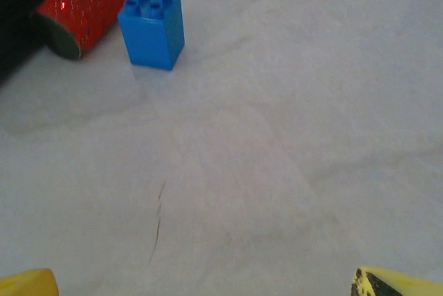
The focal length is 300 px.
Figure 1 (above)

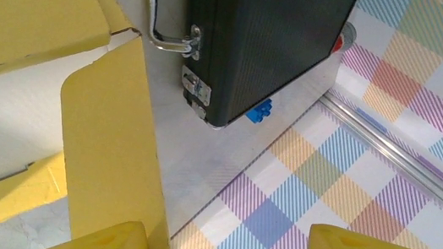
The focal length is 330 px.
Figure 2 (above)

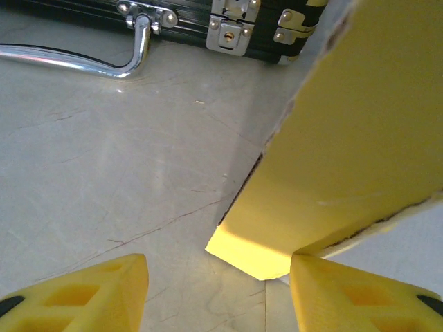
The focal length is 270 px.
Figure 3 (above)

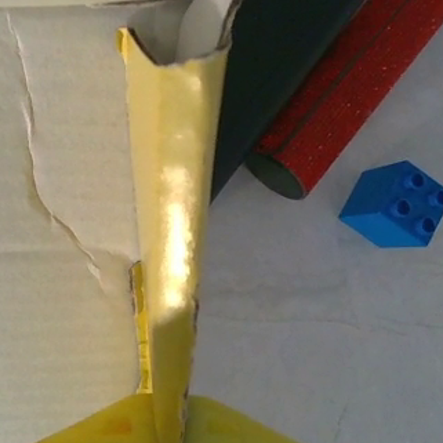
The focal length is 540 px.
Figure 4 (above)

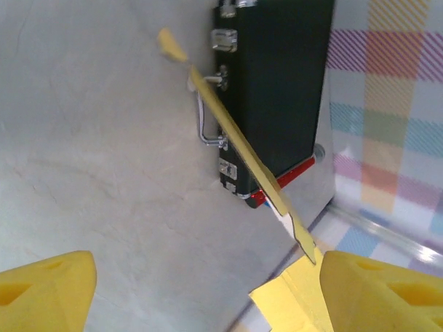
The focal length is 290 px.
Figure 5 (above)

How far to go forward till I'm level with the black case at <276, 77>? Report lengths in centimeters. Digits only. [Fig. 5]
34.7
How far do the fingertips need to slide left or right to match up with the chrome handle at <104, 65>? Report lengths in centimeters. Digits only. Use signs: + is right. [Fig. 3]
-6.9
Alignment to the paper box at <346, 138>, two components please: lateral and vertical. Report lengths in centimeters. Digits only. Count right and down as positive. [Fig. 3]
(2.6, -5.3)
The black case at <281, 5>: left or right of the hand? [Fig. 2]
right
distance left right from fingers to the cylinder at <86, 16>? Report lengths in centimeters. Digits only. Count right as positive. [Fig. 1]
-8.0
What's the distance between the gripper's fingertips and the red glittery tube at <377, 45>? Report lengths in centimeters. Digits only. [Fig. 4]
24.0
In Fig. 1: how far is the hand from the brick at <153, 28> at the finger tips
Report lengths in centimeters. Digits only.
15.7
